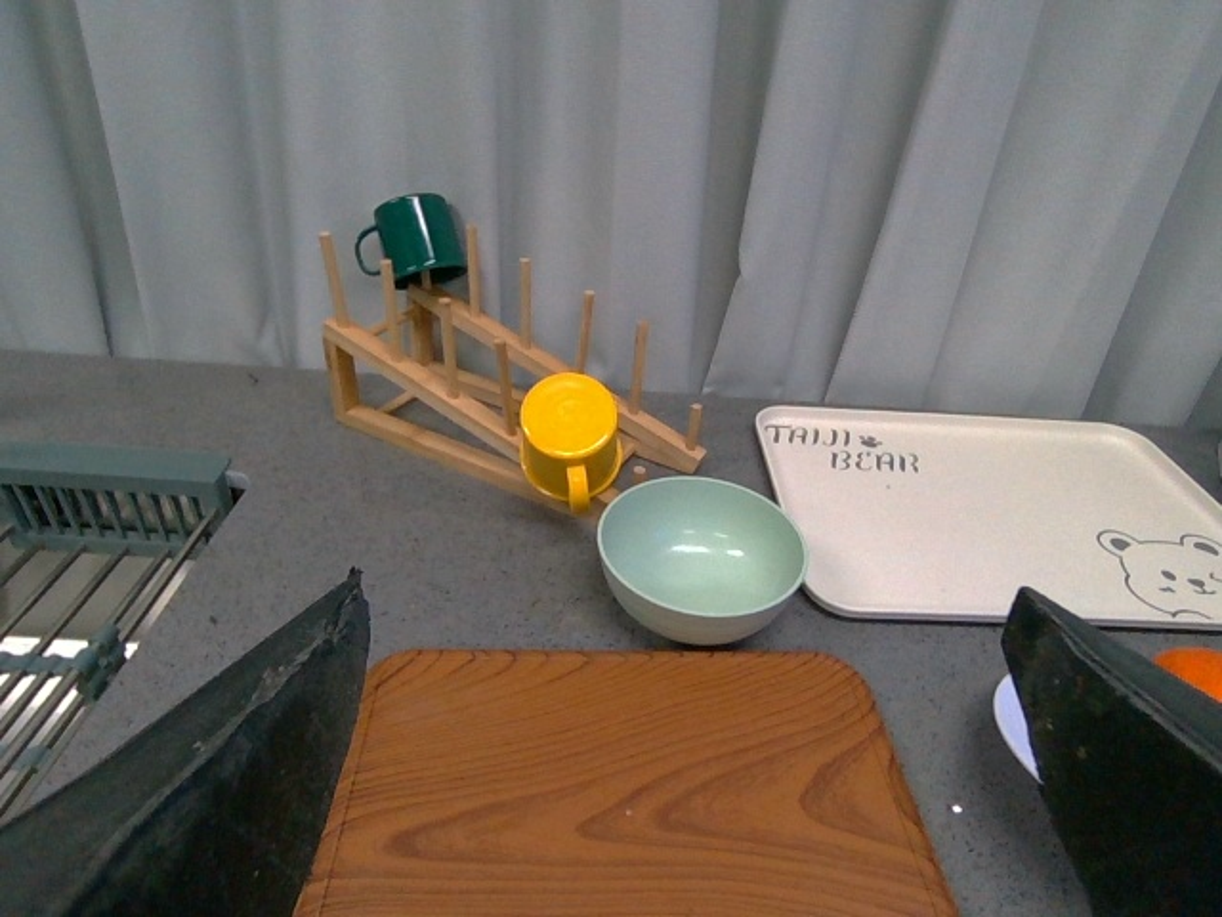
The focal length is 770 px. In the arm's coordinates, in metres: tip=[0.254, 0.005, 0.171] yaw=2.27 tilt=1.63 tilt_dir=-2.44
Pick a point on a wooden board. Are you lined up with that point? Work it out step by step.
Wooden board: at (623, 793)
Spot straight below the gripper: below the image
Gap right in the image: about 0.005 m
Gap up in the image: about 0.193 m
Image right, in the arm's axes = (cos(yaw), sin(yaw)) = (cos(2.27), sin(2.27)) = (-0.644, 0.765)
Image up, in the arm's axes = (-sin(yaw), cos(yaw)) = (-0.765, -0.644)
Move = gap right * image right + gap up * image up = 0.005 * (-0.644, 0.765) + 0.193 * (-0.765, -0.644) = (-0.151, -0.120) m
Goal = tip + move = (0.254, 0.005) + (-0.151, -0.120) = (0.103, -0.115) m
Length of the move = sqrt((-0.151)^2 + (-0.120)^2) = 0.193 m
Lined up (within 0.02 m)? 0.193 >= 0.02, so no
